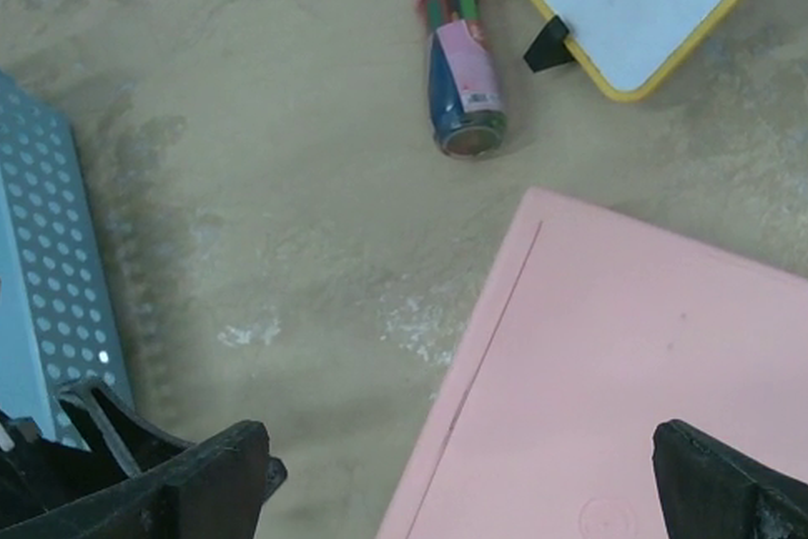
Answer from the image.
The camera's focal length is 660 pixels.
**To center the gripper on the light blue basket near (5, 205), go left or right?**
left

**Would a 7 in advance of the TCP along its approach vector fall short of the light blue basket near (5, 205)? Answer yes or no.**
yes

